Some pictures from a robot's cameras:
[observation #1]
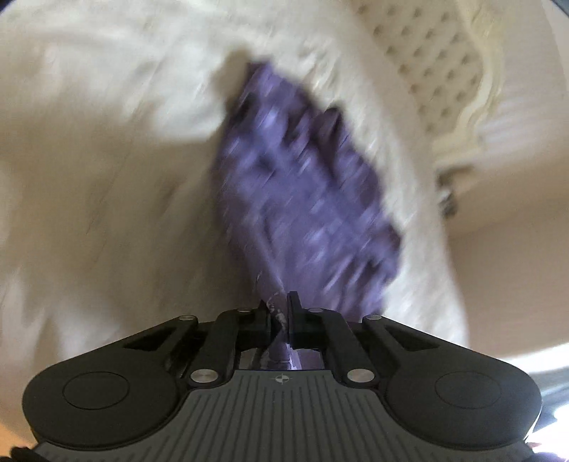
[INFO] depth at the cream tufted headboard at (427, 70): 113.0 cm
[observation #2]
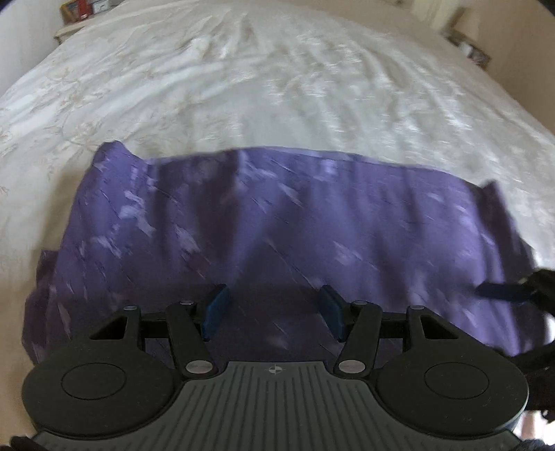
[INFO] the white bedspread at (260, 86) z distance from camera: 29.1 cm
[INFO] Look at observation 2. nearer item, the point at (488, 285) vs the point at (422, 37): The point at (488, 285)
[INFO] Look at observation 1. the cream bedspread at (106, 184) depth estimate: 17.2 cm
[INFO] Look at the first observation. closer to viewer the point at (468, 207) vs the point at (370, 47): The point at (370, 47)
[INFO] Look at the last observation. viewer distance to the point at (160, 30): 37.1 cm
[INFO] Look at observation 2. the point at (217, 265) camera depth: 14.4 cm
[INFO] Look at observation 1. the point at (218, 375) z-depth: 6.1 cm
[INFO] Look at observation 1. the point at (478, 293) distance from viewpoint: 160.3 cm
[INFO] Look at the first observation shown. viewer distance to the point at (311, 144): 36.6 cm
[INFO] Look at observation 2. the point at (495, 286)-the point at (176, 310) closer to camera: The point at (176, 310)
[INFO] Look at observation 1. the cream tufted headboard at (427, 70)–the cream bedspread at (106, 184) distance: 165.6 cm
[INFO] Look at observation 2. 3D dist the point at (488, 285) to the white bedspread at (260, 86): 33.0 cm
